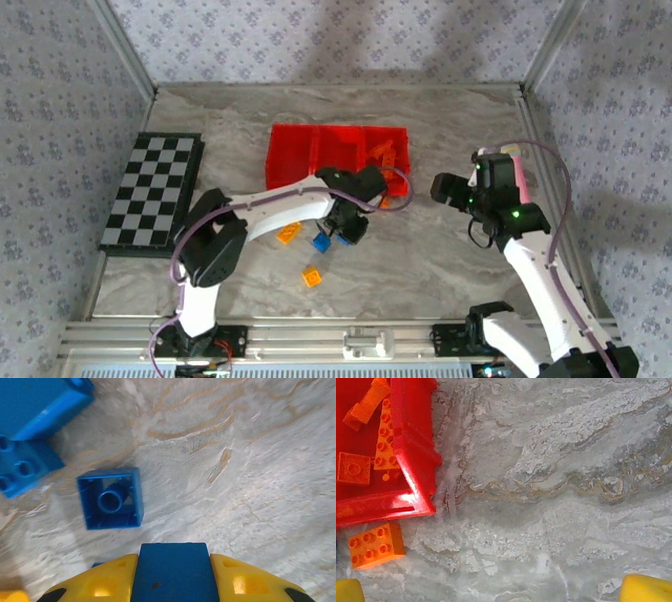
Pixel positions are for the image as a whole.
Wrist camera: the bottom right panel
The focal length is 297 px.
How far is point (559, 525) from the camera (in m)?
0.254
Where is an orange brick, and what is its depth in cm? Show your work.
Pixel: (378, 545)
Opposite edges: (350, 556), (402, 537)
Apparent span = √((402 - 350)² + (556 - 537)²) = 55 px
Actual span ≈ 5.2 cm
Distance = focal length · actual span / apparent span = 297 · 5.2 / 55 = 28.1 cm
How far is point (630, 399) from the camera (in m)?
0.263
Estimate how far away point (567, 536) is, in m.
0.250
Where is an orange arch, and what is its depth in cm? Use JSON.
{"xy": [369, 396], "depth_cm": 31.4}
